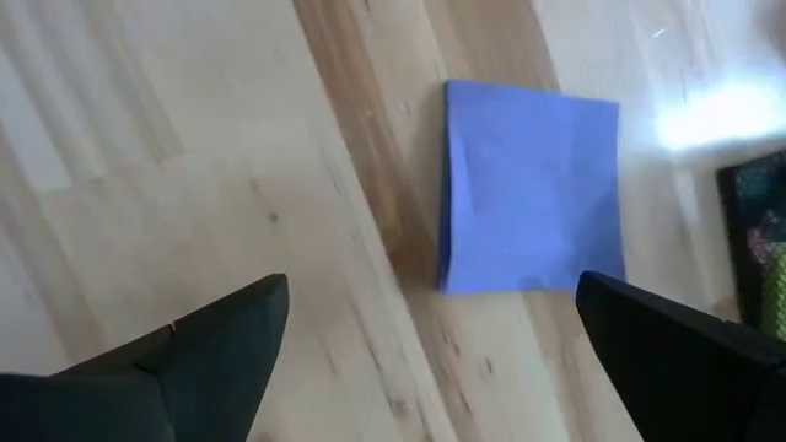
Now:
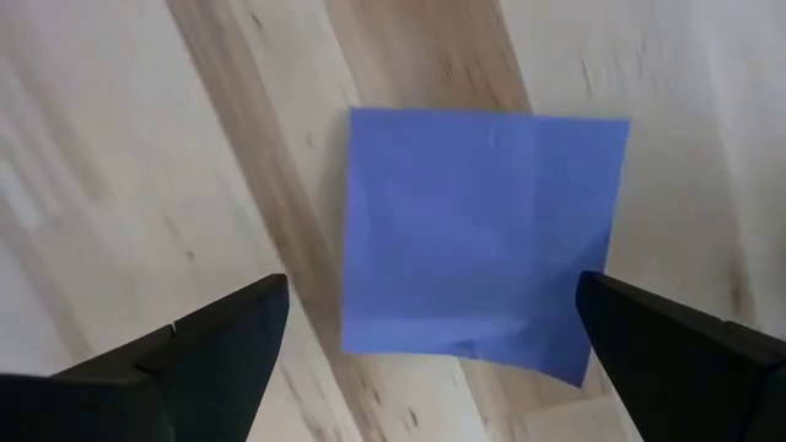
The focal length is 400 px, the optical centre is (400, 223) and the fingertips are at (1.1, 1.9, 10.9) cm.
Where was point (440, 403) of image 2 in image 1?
[509, 342]
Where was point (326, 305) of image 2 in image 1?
[413, 257]
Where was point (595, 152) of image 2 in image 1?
[603, 124]
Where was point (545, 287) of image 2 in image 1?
[584, 226]
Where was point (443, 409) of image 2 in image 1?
[512, 348]
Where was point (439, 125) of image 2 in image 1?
[508, 99]
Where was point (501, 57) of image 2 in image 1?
[541, 53]
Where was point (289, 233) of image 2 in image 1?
[382, 191]
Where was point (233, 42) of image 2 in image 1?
[343, 14]
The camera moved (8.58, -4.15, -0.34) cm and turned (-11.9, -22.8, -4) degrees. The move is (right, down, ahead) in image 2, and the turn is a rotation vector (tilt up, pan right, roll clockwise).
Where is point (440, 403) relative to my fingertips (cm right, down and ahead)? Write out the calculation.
Match in image 1: (509, 342)
Lens distortion: small
Without the rotation = (509, 342) rotated by (11.9, 22.8, 4) degrees = (694, 285)
Disparity in x = 694 − 440 = 254 px
Pixels from centre = 694 − 400 = 294 px
Depth = (focal length × move right − pixels from centre × move ahead) ÷ disparity = (400 × 8.58 − 294 × (-0.34)) ÷ 254 = (3432 − (-99.96)) ÷ 254 = 3531.96 ÷ 254 = 13.9 cm
Right of the camera = (x − centre x) × depth ÷ focal length = (440 − 400) × 13.9 ÷ 400 = 1.4 cm
Down from the camera = (y − centre y) × depth ÷ focal length = (403 − 223) × 13.9 ÷ 400 = 6.3 cm
Offset = (right, down, depth) − fingertips = (1.4, 6.3, 13.9) − (1.1, 1.9, 10.9) = (0.3, 4.4, 3.0) cm
Between the fingers? no
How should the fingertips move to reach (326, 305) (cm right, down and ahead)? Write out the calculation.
Match in image 1: (413, 257)
Lens distortion: small
Without the rotation = (413, 257) rotated by (11.9, 22.8, 4) degrees = (585, 179)
Disparity in x = 585 − 326 = 259 px
Pixels from centre = 585 − 400 = 185 px
Depth = (focal length × move right − pixels from centre × move ahead) ÷ disparity = (400 × 8.58 − 185 × (-0.34)) ÷ 259 = (3432 − (-62.9)) ÷ 259 = 3494.9 ÷ 259 = 13.5 cm
Right of the camera = (x − centre x) × depth ÷ focal length = (326 − 400) × 13.5 ÷ 400 = -2.5 cm
Down from the camera = (y − centre y) × depth ÷ focal length = (305 − 223) × 13.5 ÷ 400 = 2.8 cm
Offset = (right, down, depth) − fingertips = (-2.5, 2.8, 13.5) − (1.1, 1.9, 10.9) = (-3.6, 0.9, 2.6) cm
Between the fingers? no
